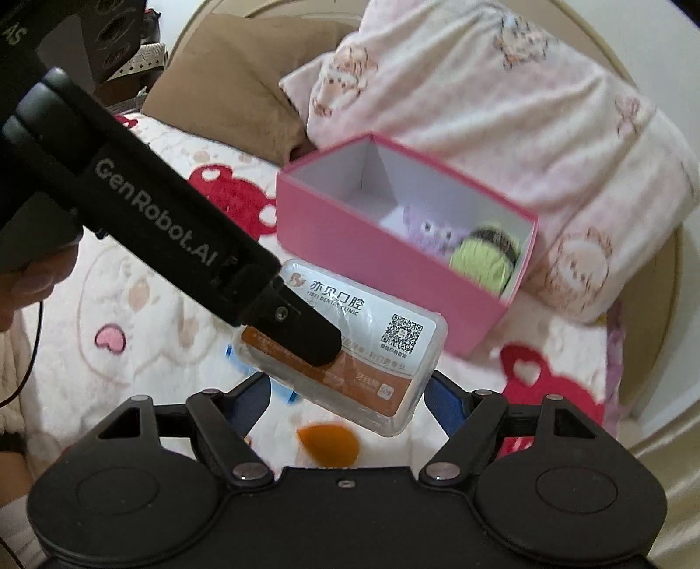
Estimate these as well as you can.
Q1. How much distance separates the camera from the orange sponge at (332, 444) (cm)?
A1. Measured from the camera, the orange sponge at (332, 444) is 24.3 centimeters away.

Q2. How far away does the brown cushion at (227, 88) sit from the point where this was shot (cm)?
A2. The depth of the brown cushion at (227, 88) is 54.0 centimeters.

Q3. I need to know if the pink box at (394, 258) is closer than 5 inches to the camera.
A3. no

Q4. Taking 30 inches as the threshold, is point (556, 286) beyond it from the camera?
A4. no

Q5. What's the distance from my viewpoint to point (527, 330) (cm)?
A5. The estimated depth of point (527, 330) from the camera is 39.1 centimeters.

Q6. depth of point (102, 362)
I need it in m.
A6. The camera sees point (102, 362) at a depth of 0.258 meters.

